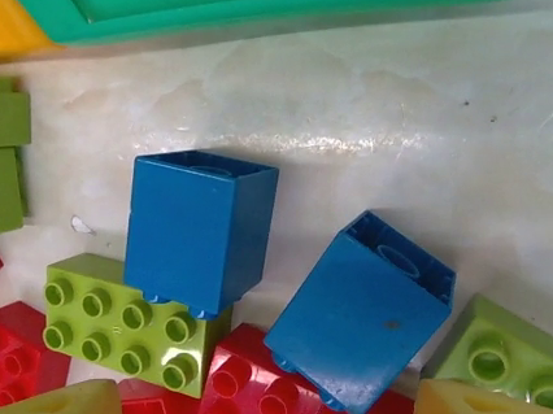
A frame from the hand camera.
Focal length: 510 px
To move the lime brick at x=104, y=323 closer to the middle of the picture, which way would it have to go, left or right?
Right.

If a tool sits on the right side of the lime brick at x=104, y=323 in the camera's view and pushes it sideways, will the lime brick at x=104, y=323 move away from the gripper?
Yes.

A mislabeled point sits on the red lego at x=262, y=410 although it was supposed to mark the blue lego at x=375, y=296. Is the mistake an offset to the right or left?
Left.

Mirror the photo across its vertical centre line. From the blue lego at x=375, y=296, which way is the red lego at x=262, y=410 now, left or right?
Right.

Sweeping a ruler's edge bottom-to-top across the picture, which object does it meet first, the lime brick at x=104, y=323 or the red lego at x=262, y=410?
The red lego.

